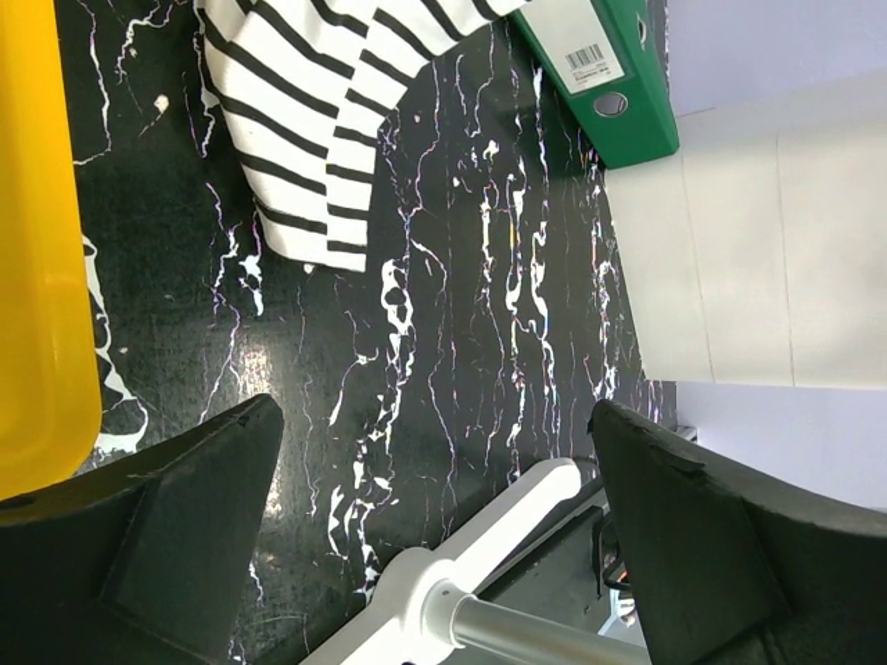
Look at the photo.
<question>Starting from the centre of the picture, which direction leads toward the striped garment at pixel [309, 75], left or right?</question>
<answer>left</answer>
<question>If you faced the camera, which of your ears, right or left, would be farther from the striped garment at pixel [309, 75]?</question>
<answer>left</answer>
